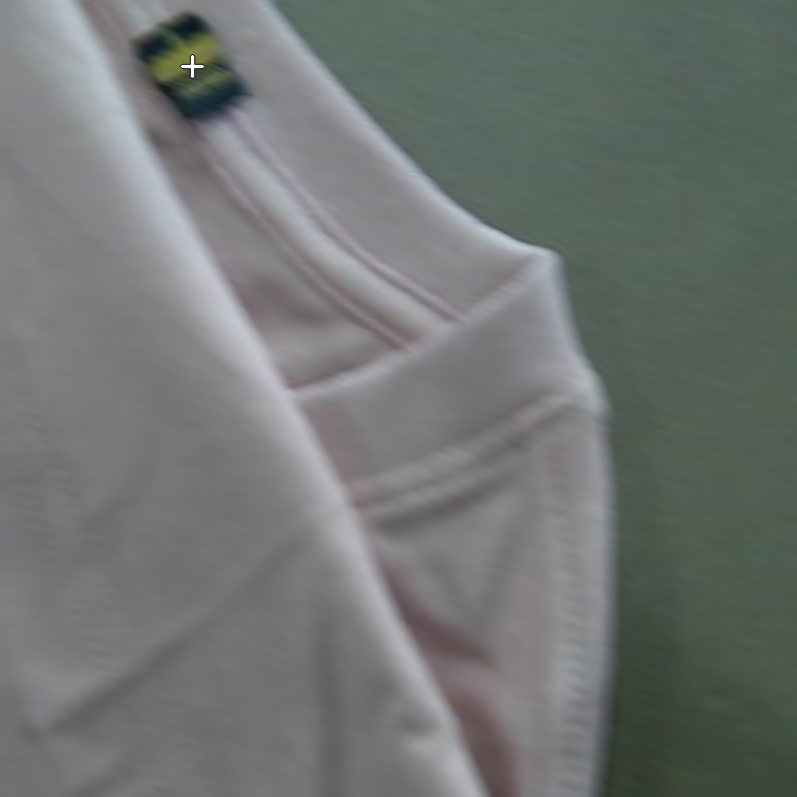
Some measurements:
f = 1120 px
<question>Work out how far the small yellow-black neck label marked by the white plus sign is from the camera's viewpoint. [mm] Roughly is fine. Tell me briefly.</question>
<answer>Close to 179 millimetres.</answer>
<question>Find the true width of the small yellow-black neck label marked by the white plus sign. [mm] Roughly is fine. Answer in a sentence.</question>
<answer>I'd say 12 millimetres.</answer>
